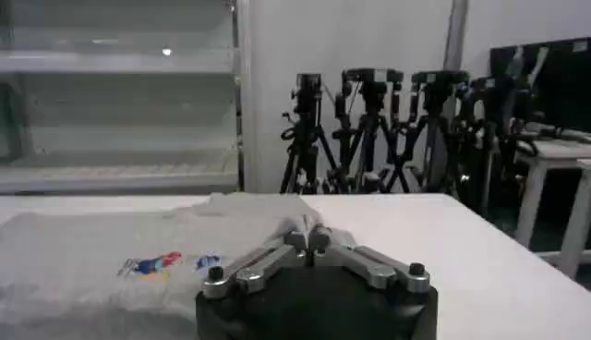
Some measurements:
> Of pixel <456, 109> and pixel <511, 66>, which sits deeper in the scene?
pixel <511, 66>
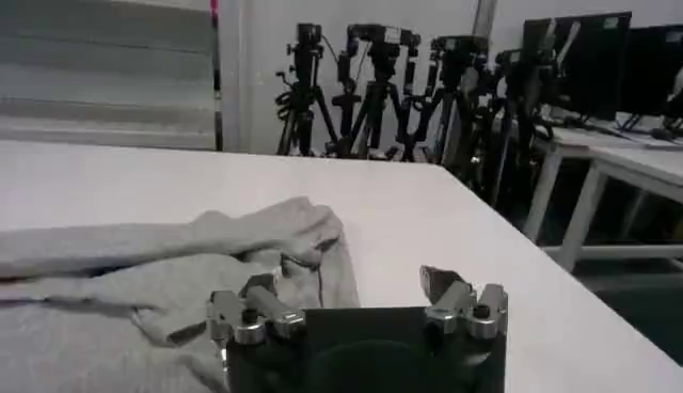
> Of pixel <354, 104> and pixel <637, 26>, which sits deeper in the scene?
pixel <637, 26>
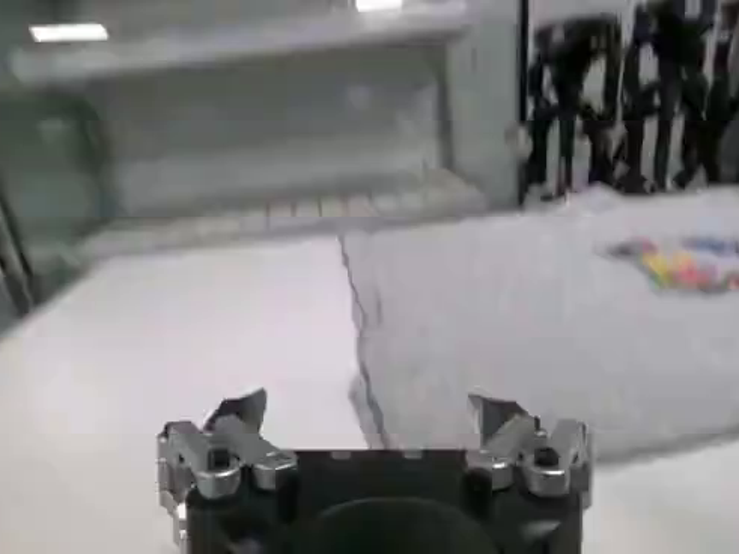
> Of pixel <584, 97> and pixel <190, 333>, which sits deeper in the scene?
pixel <584, 97>
